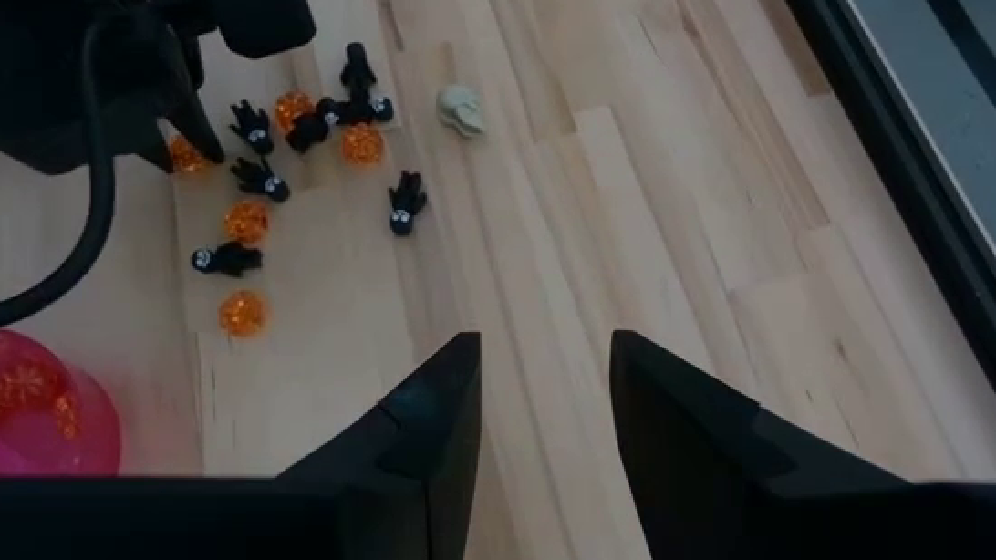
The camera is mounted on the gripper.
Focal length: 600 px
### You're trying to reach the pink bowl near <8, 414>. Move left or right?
left

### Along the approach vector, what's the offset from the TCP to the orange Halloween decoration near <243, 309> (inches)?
7.3

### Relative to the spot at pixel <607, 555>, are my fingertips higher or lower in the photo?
higher

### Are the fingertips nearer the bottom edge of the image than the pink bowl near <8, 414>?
no

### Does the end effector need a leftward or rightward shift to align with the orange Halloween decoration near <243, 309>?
left

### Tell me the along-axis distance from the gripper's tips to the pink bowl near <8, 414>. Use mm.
151

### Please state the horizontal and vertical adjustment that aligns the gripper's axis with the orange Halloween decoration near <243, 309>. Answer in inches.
left by 5.4, down by 3.2

